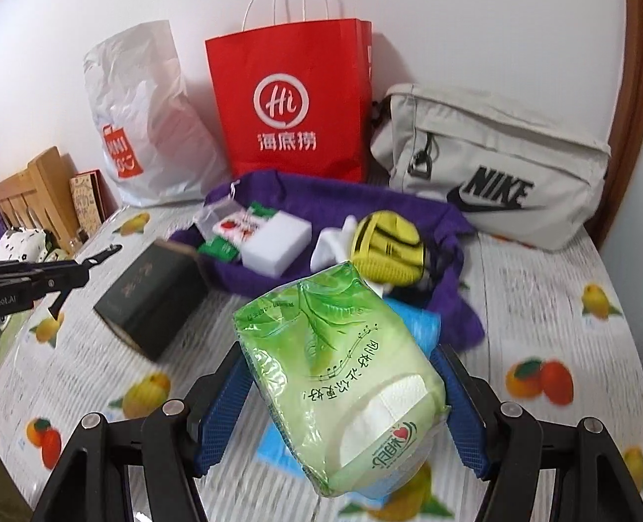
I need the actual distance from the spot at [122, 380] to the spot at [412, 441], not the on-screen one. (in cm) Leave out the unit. 31.3
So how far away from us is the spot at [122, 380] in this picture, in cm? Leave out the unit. 26.1
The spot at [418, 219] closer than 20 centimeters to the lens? no
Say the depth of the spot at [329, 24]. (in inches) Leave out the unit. 12.2
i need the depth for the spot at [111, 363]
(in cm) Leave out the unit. 27.6
